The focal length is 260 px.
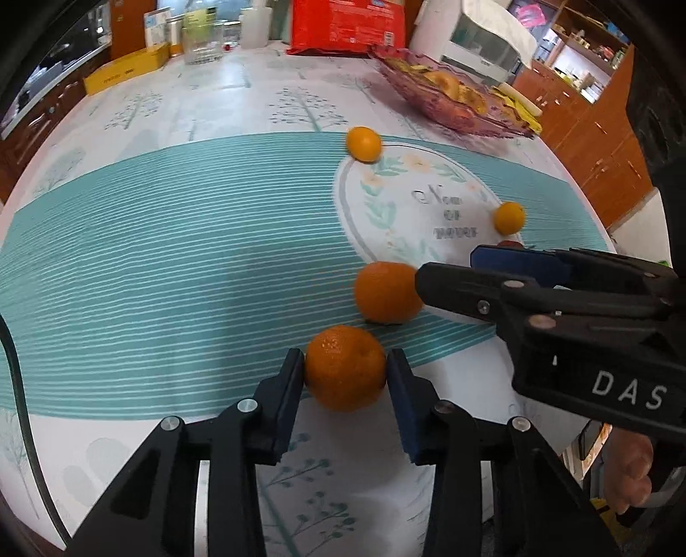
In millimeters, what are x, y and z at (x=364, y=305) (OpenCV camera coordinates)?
(12, 8, 141)

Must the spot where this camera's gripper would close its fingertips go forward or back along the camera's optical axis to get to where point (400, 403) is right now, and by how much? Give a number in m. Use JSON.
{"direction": "back", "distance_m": 0.045}

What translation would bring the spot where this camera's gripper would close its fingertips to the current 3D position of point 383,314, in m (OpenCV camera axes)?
(0.022, -0.022, 0.007)

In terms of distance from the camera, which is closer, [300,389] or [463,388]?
[300,389]

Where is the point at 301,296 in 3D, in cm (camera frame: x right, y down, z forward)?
(-2.4, 0.3, 15.3)

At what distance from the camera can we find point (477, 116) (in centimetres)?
21.2

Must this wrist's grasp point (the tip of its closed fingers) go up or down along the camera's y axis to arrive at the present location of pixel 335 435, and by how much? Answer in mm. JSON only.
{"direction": "down", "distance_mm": 41}

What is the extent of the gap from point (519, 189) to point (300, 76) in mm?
358

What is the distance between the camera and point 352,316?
155 mm

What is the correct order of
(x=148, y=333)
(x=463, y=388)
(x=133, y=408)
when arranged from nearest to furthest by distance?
1. (x=133, y=408)
2. (x=148, y=333)
3. (x=463, y=388)

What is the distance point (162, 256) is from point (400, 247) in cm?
16.5

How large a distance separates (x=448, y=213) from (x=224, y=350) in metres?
0.208

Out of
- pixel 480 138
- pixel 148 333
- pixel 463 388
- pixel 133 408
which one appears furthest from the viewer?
pixel 480 138

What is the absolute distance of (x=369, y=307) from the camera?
0.139m

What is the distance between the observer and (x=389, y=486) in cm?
11.5

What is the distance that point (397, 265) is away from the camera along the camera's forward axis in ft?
0.461

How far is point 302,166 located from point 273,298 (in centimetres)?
11.9

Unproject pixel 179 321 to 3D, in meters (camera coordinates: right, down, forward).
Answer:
(-0.093, 0.018, 0.130)

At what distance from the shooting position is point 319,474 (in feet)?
0.370

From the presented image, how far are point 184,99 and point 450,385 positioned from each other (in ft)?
1.358

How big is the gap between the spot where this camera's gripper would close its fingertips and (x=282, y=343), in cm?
3.4

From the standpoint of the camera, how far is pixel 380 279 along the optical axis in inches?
5.28

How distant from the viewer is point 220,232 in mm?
159

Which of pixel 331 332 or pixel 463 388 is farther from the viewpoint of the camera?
pixel 463 388

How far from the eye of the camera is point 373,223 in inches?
7.42

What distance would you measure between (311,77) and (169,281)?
35.8 centimetres

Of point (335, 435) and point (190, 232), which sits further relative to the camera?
point (190, 232)
